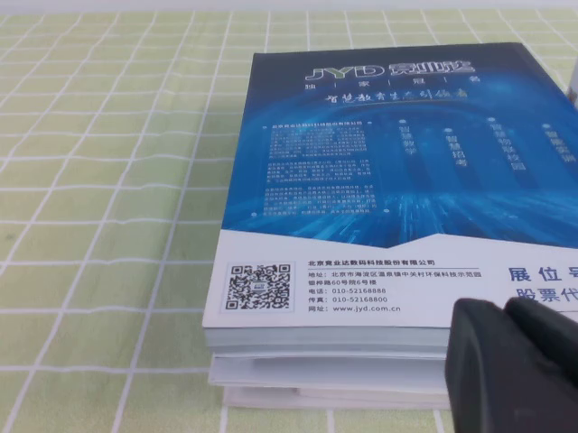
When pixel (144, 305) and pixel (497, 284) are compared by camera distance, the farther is pixel (144, 305).
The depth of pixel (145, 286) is 32cm.
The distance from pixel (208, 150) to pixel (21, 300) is 19cm.
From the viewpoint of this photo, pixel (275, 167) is 31cm away.
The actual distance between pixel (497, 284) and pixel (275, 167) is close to 14cm.
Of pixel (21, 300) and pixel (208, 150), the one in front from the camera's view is pixel (21, 300).
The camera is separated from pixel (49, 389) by 27cm.
